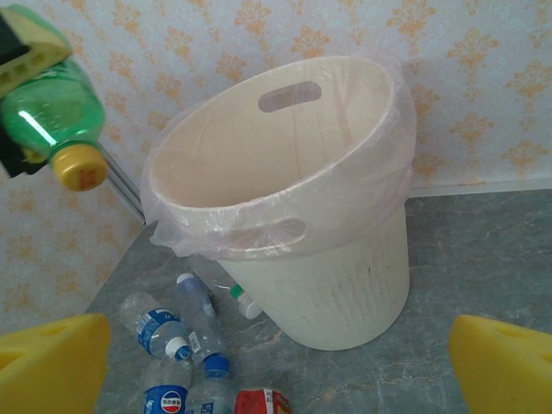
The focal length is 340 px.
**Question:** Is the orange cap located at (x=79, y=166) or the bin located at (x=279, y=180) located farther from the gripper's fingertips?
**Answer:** bin

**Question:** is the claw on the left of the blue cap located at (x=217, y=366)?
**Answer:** No.

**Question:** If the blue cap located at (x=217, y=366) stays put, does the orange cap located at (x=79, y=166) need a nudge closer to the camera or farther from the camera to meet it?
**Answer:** farther

